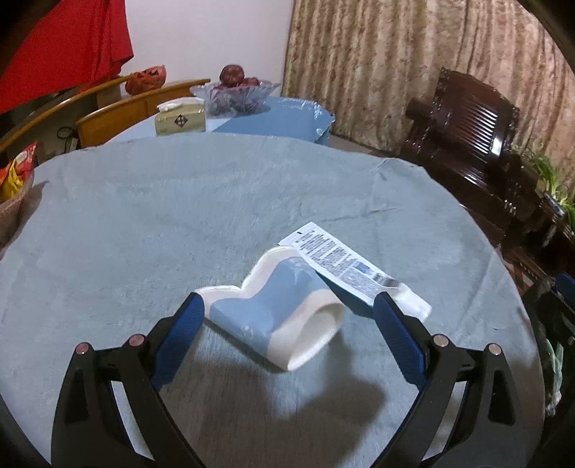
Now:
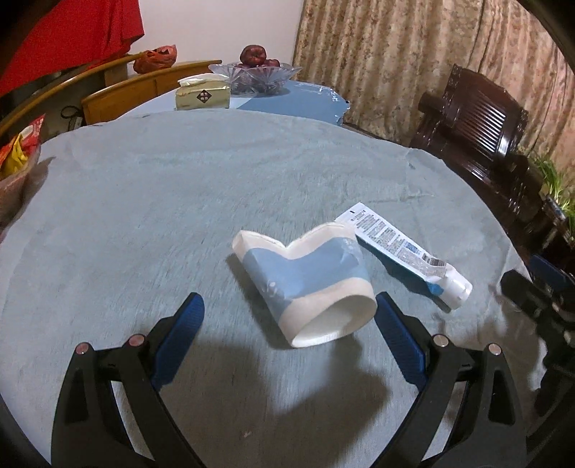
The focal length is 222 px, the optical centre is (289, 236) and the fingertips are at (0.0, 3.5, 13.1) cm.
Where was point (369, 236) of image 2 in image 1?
[312, 258]
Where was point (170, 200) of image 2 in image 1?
[136, 228]
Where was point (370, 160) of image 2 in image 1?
[334, 176]
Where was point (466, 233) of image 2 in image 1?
[438, 246]
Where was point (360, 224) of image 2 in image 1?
[304, 245]
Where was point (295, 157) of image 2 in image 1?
[255, 179]
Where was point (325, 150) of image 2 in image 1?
[288, 169]
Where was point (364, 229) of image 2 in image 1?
[308, 250]
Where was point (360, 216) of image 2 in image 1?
[307, 237]
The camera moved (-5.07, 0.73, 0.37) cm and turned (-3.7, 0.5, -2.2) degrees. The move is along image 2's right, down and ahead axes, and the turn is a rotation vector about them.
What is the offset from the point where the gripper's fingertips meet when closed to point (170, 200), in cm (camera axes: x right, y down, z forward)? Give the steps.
Same point in image 1: (136, 228)
Lens distortion: too large to triangulate
Depth by eye ≈ 19.3 cm
Right of the camera ≈ -11.7 cm
Down from the camera ≈ -3.5 cm
From the fingertips = (right, down, depth) − fingertips = (-11.7, -3.5, 19.3) − (0.0, 3.5, 13.1) = (-11.7, -7.0, 6.2) cm
Would closing now pinch that exact spot? no
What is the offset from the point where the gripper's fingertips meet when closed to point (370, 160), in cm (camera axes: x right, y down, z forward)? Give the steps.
Same point in image 1: (334, 176)
Lens distortion: too large to triangulate
Depth by eye ≈ 28.8 cm
Right of the camera ≈ 11.5 cm
Down from the camera ≈ -10.9 cm
From the fingertips = (right, down, depth) − fingertips = (11.5, -10.9, 28.8) − (0.0, 3.5, 13.1) = (11.5, -14.4, 15.7) cm
Would closing now pinch that exact spot? no
